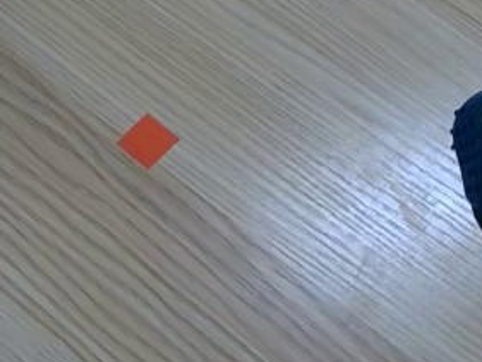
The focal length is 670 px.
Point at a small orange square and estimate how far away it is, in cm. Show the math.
Position in the image: (148, 139)
Edges: (132, 156), (163, 125)
Apparent span = sqrt((163 - 132)^2 + (156 - 125)^2) = 44 px
Real span ≈ 1.9 cm
Depth = focal length * real span / apparent span = 670 * 1.9 / 44 = 28.9 cm
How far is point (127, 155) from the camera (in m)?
0.29
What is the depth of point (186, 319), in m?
0.27
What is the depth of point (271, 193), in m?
0.30
